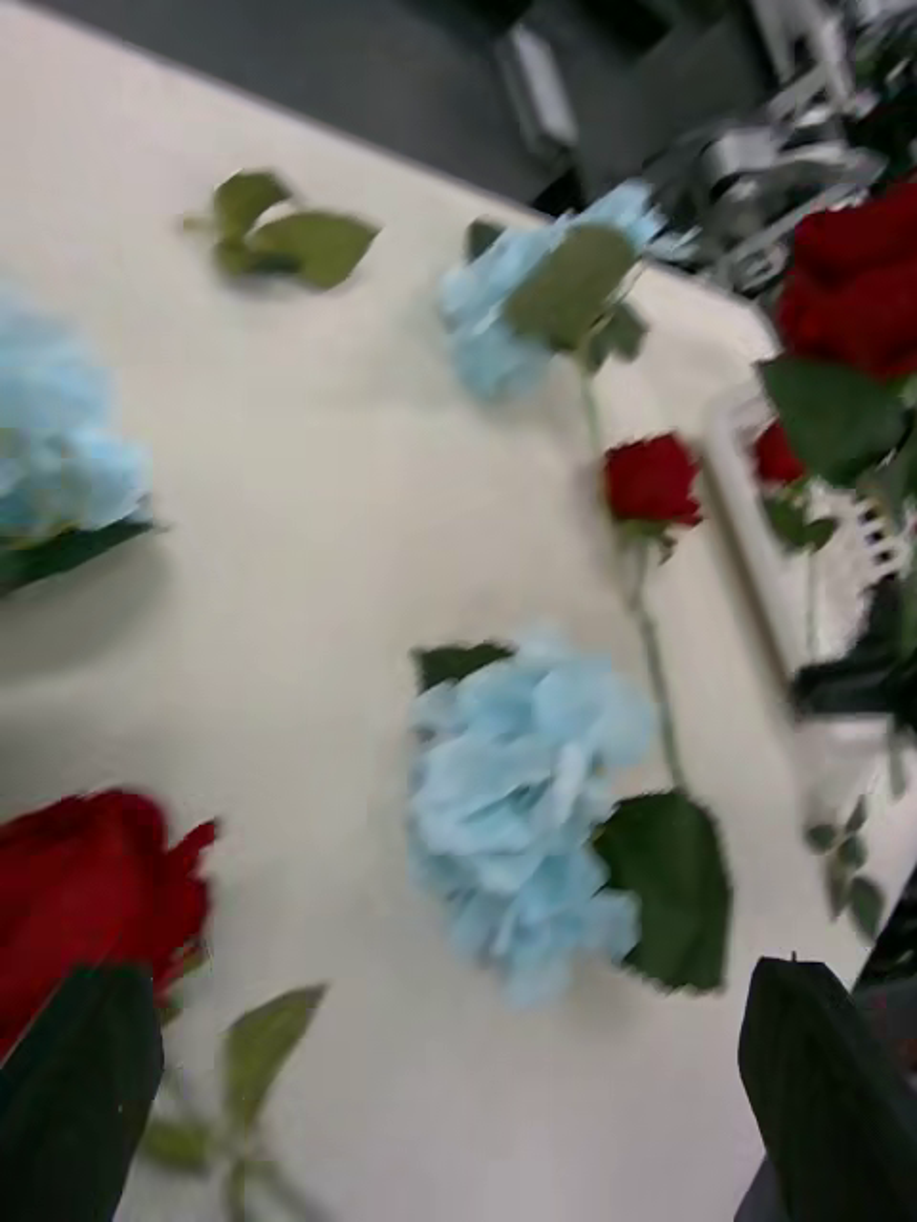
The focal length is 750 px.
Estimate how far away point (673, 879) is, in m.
0.356
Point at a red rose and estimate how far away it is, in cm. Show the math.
Position in the image: (654, 478)
Endpoints: (604, 485), (693, 479)
Size in the image = √((693 - 604)² + (485 - 479)²) = 89 px
Real size ≈ 6.6 cm
Depth = focal length · real size / size in the image = 750 · 6.6 / 89 = 55.6 cm
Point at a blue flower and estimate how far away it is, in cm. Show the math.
Position in the image: (507, 791)
Endpoints: (522, 1003), (537, 638)
Size in the image = √((537 - 522)² + (1003 - 638)²) = 365 px
Real size ≈ 18.3 cm
Depth = focal length · real size / size in the image = 750 · 18.3 / 365 = 37.6 cm
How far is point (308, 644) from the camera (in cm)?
35.6
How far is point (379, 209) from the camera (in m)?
0.491
